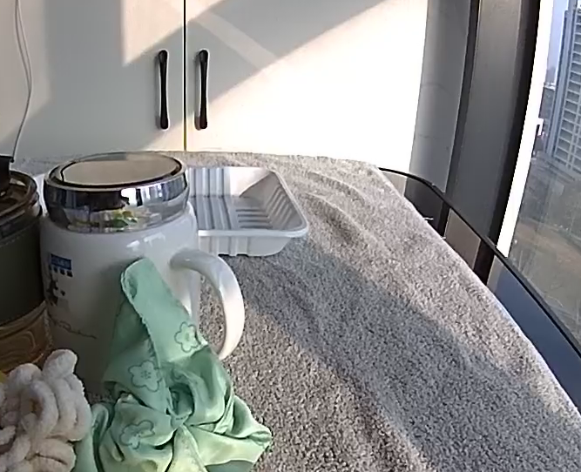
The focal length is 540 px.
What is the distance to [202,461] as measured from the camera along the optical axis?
0.202m

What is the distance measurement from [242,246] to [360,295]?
0.349ft

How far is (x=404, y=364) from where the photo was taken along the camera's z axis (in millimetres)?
337

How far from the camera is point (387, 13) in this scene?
0.826 meters

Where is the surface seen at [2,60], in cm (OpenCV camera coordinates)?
(-44.6, -32.1, 76.3)

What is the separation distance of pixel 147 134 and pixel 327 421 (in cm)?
68.4

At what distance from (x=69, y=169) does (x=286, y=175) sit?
0.454 m

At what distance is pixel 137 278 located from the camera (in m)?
0.234

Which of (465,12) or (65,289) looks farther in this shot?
(465,12)

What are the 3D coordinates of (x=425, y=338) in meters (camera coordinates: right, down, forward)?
(0.097, 0.069, 0.370)

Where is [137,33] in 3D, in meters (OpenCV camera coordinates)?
(-0.223, -0.335, 0.789)

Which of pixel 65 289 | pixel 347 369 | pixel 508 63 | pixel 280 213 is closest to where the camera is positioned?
pixel 65 289

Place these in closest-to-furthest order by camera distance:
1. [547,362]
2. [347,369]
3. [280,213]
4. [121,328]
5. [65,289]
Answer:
[121,328] < [65,289] < [347,369] < [547,362] < [280,213]

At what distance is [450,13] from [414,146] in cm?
25.2

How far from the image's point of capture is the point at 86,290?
0.250 metres

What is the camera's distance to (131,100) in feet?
2.714

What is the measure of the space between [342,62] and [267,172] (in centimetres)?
34.9

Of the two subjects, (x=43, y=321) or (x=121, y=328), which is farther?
(x=43, y=321)

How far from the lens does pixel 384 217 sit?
594 mm

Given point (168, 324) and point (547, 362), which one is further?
point (547, 362)

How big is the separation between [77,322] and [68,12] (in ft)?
2.255

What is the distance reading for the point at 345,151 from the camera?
2.978 feet

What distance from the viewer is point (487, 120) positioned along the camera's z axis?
2.763 ft
